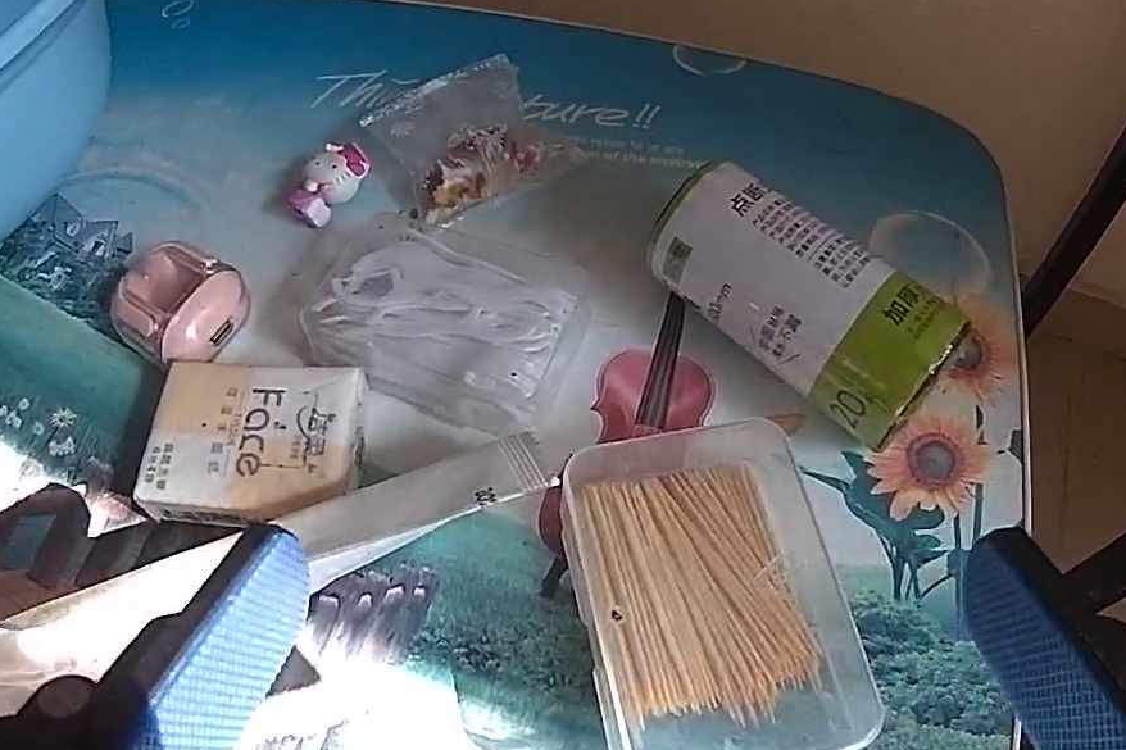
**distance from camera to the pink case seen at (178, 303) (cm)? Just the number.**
22.1

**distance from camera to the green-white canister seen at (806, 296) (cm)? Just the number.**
21.7

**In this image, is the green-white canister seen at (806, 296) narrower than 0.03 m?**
no

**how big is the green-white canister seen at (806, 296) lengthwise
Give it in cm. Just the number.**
9.4

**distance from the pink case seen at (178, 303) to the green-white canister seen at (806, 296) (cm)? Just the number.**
19.4

